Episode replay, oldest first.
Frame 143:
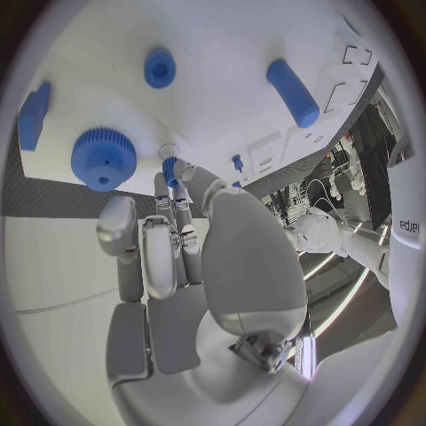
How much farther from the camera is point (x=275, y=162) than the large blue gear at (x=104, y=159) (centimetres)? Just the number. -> 16.1
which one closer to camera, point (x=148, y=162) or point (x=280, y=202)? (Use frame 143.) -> point (x=148, y=162)
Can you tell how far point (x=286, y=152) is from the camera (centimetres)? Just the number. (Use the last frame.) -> 19.6
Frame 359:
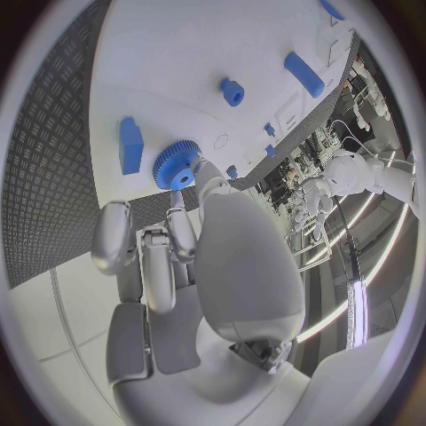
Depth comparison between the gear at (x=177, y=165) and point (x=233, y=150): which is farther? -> point (x=233, y=150)
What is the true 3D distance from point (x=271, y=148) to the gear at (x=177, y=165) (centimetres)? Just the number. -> 25.3
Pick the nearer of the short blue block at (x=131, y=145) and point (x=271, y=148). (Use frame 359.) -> short blue block at (x=131, y=145)
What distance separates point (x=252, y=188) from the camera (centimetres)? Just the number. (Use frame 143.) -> 38.7
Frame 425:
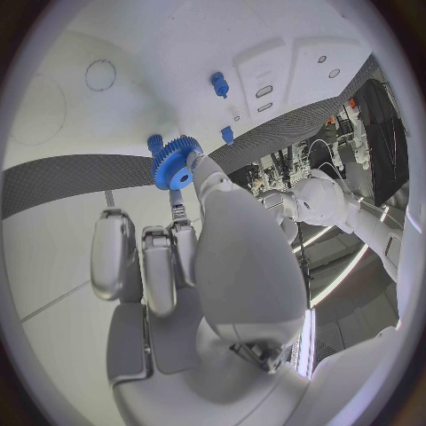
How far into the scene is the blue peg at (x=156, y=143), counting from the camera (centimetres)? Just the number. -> 13.7
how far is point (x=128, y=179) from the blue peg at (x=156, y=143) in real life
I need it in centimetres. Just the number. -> 15.3
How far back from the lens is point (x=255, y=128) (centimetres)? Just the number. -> 24.0
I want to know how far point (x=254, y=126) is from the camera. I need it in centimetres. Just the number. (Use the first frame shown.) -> 12.0
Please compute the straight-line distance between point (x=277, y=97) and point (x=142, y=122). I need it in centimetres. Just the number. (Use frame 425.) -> 18.9
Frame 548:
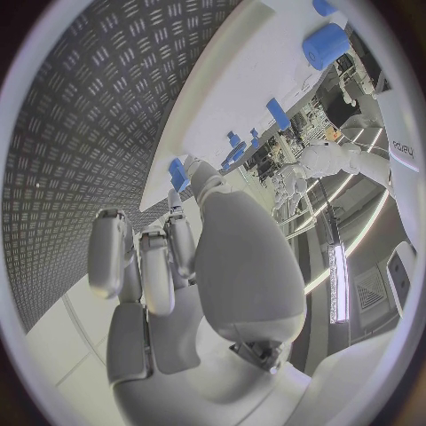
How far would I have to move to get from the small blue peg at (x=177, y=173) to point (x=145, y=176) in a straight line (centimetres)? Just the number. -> 3.7
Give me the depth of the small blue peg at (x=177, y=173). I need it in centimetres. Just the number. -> 12.5
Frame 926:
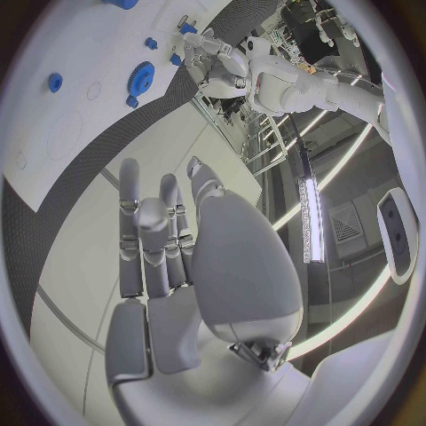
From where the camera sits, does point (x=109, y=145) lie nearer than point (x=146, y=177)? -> yes
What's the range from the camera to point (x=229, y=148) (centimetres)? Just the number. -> 143.6
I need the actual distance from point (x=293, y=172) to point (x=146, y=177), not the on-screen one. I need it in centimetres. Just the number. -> 292.1
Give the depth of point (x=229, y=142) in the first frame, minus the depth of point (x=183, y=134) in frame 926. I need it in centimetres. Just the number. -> -105.8
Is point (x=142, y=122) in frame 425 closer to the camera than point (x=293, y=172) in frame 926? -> yes
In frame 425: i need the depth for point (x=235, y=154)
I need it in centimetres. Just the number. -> 38.0
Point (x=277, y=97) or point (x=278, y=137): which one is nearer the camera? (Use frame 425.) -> point (x=277, y=97)
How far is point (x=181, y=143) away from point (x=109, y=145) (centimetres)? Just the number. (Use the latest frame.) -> 109.1
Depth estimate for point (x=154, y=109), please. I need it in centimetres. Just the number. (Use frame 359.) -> 6.9
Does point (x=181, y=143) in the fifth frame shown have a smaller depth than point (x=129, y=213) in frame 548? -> no
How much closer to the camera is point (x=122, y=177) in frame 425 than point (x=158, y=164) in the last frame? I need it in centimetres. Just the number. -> 92.8
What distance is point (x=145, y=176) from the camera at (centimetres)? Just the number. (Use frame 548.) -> 12.1
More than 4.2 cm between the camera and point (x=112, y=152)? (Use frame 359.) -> yes
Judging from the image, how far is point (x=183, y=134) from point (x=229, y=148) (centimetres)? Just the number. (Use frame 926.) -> 59.2
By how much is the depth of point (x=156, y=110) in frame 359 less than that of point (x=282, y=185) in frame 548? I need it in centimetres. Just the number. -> 29.6
